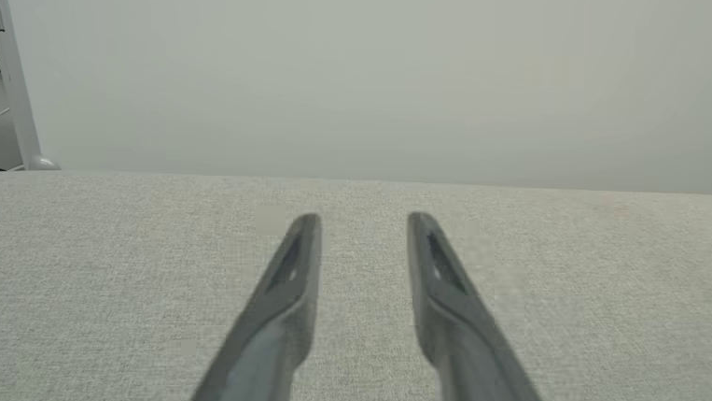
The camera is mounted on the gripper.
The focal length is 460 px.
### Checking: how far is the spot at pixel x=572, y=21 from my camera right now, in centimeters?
62.0 cm

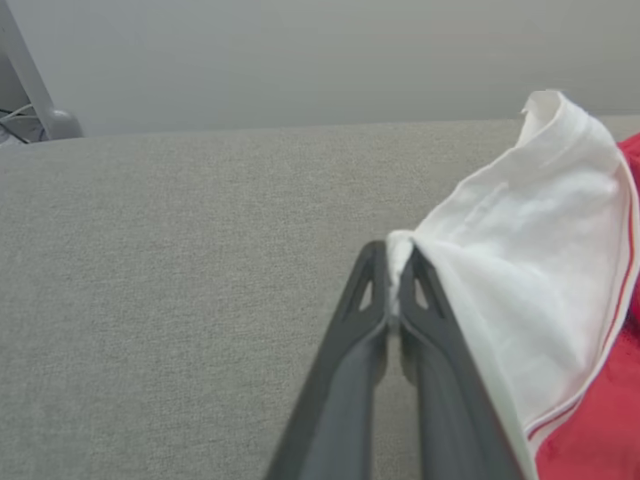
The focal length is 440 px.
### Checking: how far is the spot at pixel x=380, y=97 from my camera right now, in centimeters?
68.7 cm

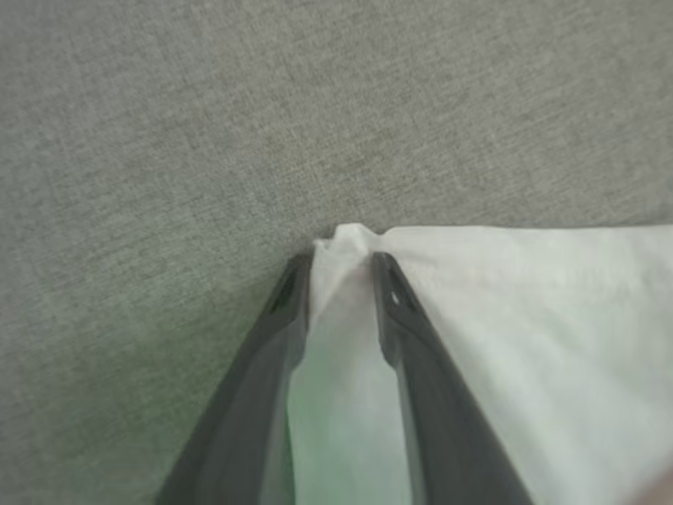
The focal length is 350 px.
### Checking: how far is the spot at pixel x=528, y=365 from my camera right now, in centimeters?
9.9 cm

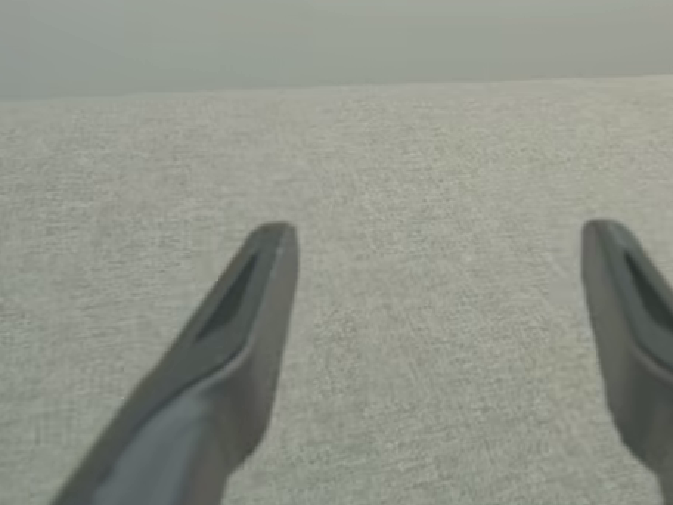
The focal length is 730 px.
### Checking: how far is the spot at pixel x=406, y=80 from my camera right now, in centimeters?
68.4 cm

